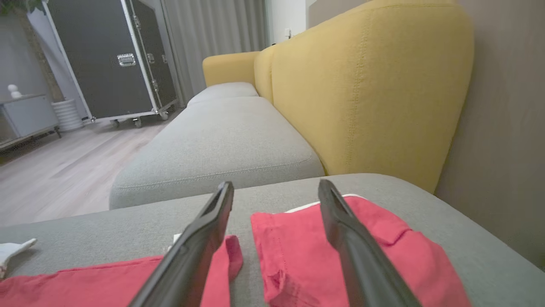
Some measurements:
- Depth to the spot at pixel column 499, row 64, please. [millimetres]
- Approx. 407 mm
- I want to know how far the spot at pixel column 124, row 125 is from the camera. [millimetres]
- Approx. 2465 mm
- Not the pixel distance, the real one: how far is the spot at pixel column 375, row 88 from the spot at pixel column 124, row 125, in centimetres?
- Approx. 286.0 cm
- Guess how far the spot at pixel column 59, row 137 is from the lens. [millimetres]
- Approx. 2257 mm
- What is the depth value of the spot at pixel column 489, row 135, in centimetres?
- Approx. 44.7 cm
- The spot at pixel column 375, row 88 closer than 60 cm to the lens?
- Yes
